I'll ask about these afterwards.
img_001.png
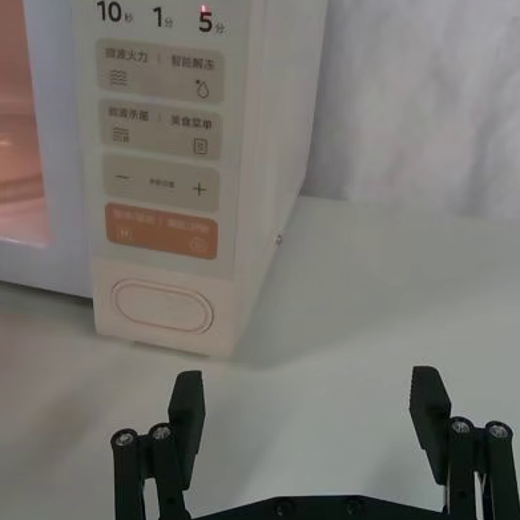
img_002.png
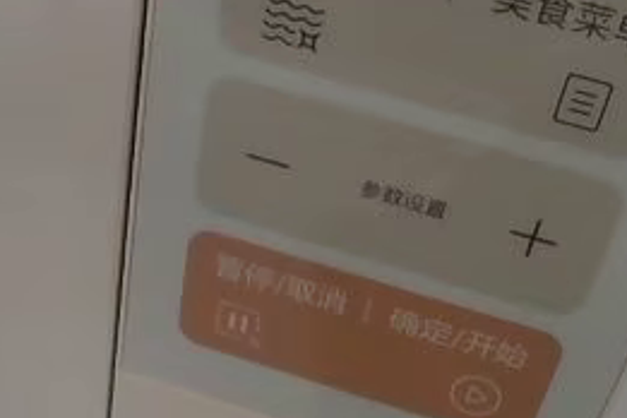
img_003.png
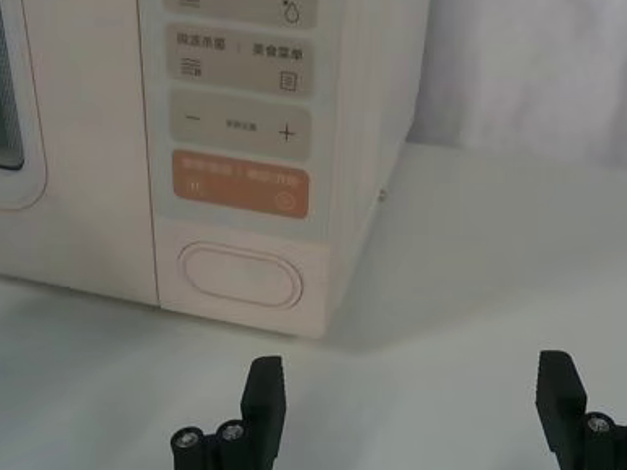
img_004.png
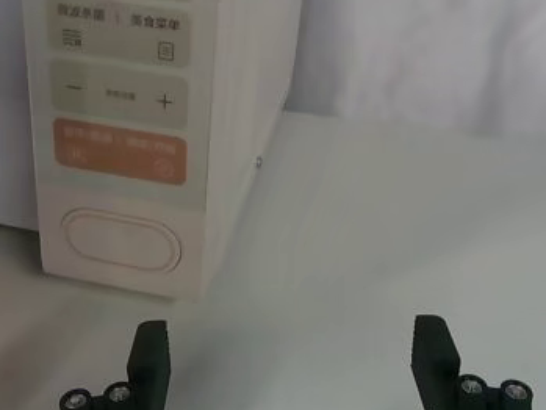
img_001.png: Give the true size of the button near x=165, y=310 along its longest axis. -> About 5.7 cm
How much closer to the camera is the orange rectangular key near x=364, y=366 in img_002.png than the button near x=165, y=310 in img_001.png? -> 13.1 cm
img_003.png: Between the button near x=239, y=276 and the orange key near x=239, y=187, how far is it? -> About 4.5 cm
